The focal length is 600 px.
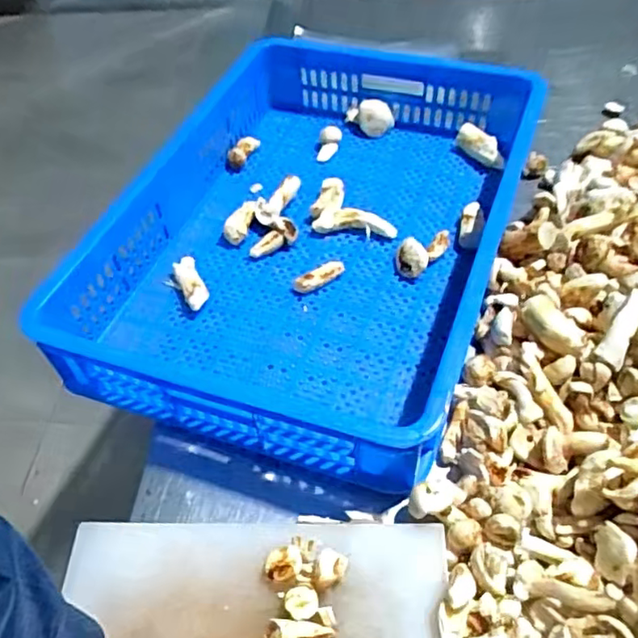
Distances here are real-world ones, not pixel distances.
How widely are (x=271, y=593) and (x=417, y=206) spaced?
0.525m

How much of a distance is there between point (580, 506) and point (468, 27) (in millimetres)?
1103

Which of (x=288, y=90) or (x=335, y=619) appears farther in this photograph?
(x=288, y=90)

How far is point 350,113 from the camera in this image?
0.919 m

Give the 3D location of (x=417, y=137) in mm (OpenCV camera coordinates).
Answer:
(144, -261, 903)

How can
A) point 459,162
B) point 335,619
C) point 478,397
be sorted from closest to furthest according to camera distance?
point 335,619 < point 478,397 < point 459,162

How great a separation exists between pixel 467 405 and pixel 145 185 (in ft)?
1.508

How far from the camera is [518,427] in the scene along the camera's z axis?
557 mm

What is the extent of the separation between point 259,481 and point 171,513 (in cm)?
8.8

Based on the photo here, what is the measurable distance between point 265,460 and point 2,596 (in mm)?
275

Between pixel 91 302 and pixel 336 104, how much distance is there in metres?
0.506

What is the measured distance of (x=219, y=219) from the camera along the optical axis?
2.684ft

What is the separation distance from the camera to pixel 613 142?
2.587 ft

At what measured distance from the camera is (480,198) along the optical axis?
0.776 m

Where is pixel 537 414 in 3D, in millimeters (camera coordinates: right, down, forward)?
(204, 90, 553)

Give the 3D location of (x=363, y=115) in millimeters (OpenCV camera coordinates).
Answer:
(62, -285, 881)

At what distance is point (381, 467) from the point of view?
0.543 meters

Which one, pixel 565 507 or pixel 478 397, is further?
pixel 478 397

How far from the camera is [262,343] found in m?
0.656

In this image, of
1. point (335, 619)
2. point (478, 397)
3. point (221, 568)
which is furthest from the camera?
point (478, 397)

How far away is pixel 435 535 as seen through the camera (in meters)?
0.489

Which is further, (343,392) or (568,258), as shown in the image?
(568,258)

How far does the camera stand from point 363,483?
0.545 meters
